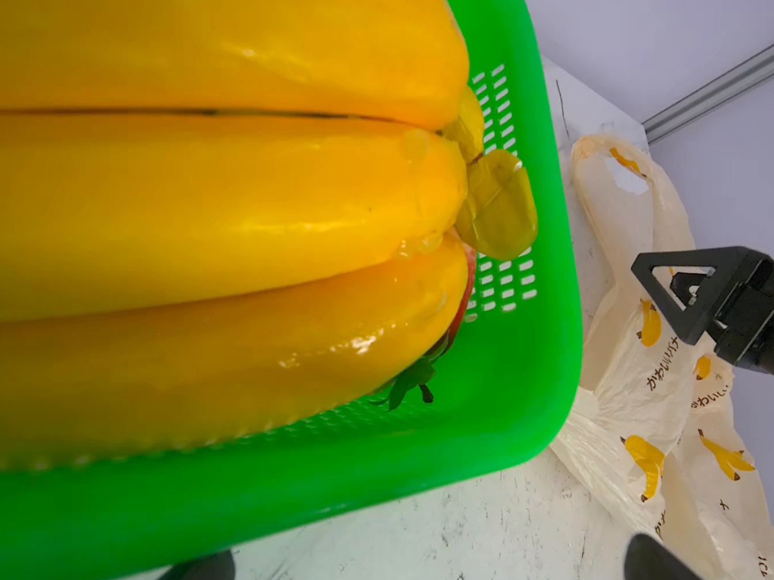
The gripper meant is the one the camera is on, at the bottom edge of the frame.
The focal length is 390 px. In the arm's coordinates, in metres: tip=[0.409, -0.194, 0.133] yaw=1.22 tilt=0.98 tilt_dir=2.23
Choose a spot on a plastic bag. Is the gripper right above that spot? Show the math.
Plastic bag: at (646, 378)
Spot straight below the gripper: (273, 520)
Error right in the picture ≈ 0.267 m
Error up in the picture ≈ 0.086 m
Picture right, in the arm's axes = (cos(yaw), sin(yaw)) = (cos(1.22), sin(1.22)) = (0.344, 0.939)
Picture up, in the arm's axes = (-sin(yaw), cos(yaw)) = (-0.939, 0.344)
Move = error right * picture right + error up * picture up = 0.267 * (0.344, 0.939) + 0.086 * (-0.939, 0.344) = (0.011, 0.280) m
Target = tip + move = (0.409, -0.194) + (0.011, 0.280) = (0.420, 0.086) m
Distance to move = sqrt(0.011^2 + 0.280^2) = 0.280 m
Lined up (within 0.02 m)? 0.280 >= 0.02, so no
